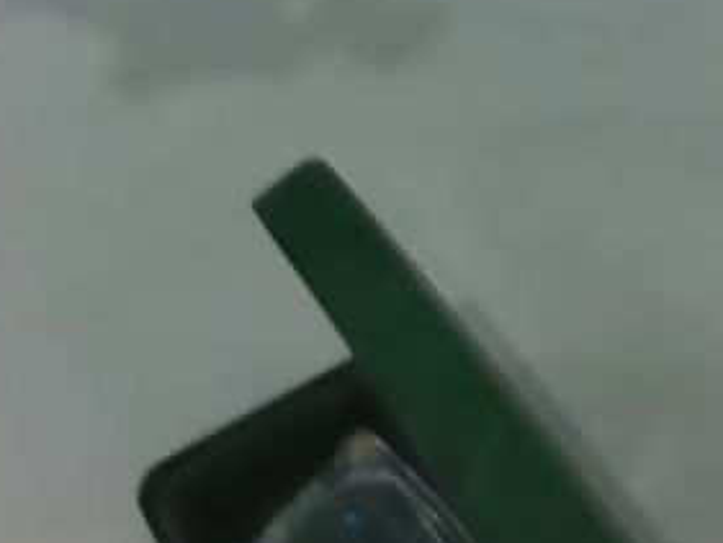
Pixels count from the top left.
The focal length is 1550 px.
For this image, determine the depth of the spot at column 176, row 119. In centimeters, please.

38.9cm

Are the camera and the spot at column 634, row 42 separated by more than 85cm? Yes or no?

No

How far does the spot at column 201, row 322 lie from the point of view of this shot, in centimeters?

34.6cm

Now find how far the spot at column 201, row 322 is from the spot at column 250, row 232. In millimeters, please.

27mm

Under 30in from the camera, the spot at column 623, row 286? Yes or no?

Yes

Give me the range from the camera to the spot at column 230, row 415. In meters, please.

0.329m

